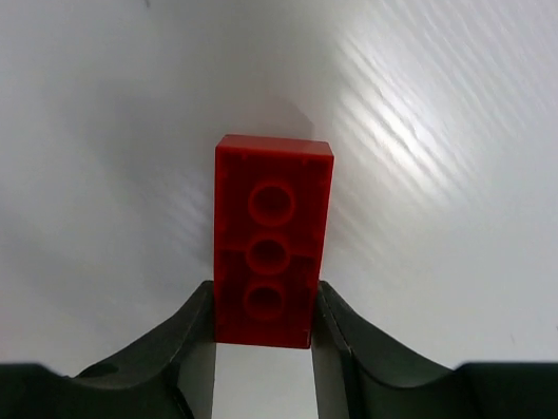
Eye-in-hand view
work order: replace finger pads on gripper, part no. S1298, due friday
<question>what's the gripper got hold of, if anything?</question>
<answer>it's holding a red toy brick between its two black fingers.</answer>
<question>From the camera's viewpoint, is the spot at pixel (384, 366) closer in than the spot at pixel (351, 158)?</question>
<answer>Yes.</answer>
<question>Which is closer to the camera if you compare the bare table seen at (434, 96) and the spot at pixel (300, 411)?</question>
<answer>The bare table seen at (434, 96).</answer>
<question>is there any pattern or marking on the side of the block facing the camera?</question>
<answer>yes, there are three round hollow tubes in a row down the middle of it.</answer>
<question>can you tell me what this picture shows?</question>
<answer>a red lego-style brick is pinched between two black gripper fingers above a plain, pale, blurry surface.</answer>
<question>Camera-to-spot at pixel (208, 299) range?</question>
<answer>Approx. 121 mm.</answer>
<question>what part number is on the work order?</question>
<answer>the part number is S1298.</answer>
